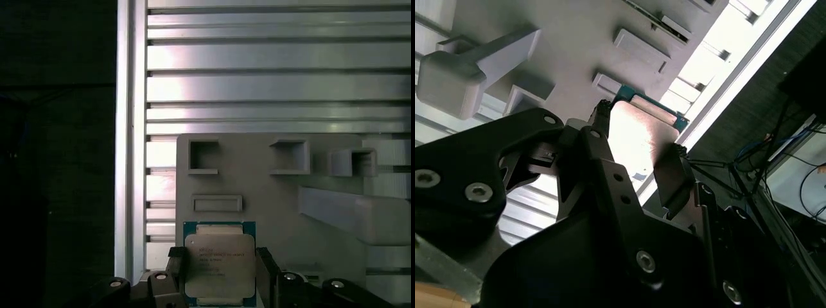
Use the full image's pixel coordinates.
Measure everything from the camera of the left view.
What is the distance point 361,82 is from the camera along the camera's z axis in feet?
1.01

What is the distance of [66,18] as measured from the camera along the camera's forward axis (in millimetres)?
1185

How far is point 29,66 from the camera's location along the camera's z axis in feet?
3.87

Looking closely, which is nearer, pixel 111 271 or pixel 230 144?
pixel 230 144

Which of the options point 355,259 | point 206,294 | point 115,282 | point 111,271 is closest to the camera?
point 115,282

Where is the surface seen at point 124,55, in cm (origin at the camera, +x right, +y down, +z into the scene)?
(-9.8, -12.4, 31.2)

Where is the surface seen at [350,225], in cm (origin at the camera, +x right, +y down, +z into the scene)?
(10.2, 4.8, 17.6)

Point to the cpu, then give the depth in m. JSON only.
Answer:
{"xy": [220, 270], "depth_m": 0.151}

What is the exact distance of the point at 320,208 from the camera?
240mm

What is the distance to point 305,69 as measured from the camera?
310 millimetres

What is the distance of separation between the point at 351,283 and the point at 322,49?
0.946ft

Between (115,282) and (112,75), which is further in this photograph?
(112,75)

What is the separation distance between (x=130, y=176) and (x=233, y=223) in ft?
0.59

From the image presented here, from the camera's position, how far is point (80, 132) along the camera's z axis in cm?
115.1

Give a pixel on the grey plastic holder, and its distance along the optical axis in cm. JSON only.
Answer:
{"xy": [277, 193], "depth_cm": 29.4}

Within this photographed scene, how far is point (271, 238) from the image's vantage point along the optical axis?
29.1cm

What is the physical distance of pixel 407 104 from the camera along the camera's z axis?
1.002ft

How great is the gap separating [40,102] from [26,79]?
0.672 feet

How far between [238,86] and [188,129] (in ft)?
0.26
